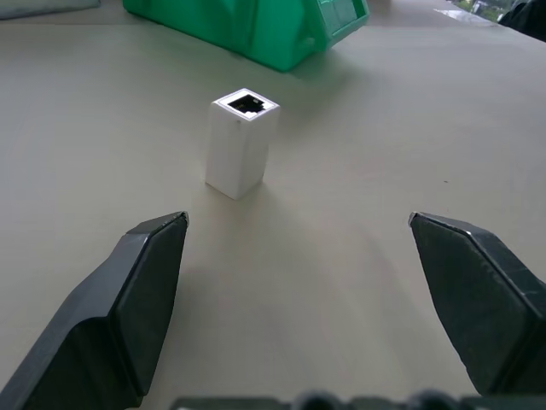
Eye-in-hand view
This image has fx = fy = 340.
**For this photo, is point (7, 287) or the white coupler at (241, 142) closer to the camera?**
point (7, 287)

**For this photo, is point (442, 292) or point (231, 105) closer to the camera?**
point (442, 292)

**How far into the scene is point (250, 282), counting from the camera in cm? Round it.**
about 11 centimetres

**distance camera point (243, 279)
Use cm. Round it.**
about 11 centimetres

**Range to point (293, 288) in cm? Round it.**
about 11 centimetres

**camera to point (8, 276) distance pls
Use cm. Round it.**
about 9 centimetres

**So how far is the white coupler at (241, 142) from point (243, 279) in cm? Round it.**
about 5 centimetres

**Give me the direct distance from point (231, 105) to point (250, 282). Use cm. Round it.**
about 6 centimetres

